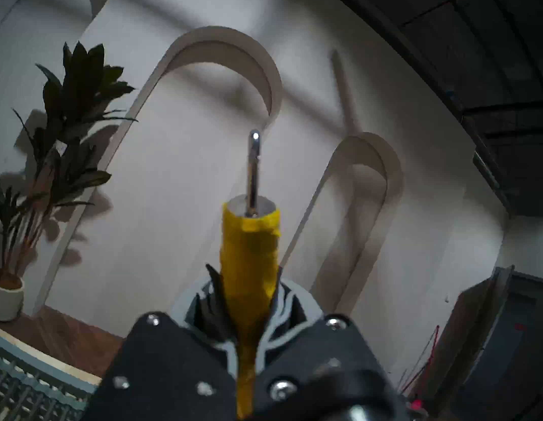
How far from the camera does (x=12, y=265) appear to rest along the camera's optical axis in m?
1.042

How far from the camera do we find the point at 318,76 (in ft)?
5.559

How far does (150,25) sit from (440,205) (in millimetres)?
2783

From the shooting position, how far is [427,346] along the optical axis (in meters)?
2.795

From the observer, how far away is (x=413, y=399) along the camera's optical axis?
8.995ft

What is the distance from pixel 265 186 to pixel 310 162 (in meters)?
0.371

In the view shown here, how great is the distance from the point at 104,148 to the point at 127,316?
3.664 ft

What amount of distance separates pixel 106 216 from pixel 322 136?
1.555 m

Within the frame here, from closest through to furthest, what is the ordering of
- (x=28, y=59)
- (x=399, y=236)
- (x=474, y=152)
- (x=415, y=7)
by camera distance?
(x=28, y=59) → (x=399, y=236) → (x=474, y=152) → (x=415, y=7)

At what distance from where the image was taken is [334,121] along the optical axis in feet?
5.820

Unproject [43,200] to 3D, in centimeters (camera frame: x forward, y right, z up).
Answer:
(107.9, -119.4, 4.4)

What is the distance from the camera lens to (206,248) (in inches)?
62.37

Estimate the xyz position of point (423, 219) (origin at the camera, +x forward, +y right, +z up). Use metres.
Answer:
(2.218, 1.385, -0.088)

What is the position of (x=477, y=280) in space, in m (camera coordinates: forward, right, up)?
(3.116, 2.846, -0.970)

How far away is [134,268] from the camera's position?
1523 millimetres

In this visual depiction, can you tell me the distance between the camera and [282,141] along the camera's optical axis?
64.32 inches

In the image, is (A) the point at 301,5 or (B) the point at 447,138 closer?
(A) the point at 301,5

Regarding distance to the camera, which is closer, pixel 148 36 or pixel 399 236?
pixel 148 36

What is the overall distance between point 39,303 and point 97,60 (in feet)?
4.754

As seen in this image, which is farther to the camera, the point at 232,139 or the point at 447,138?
the point at 447,138

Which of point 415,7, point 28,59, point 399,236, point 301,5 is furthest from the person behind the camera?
point 415,7

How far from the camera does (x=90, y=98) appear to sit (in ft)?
3.271

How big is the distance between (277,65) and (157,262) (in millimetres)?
1549
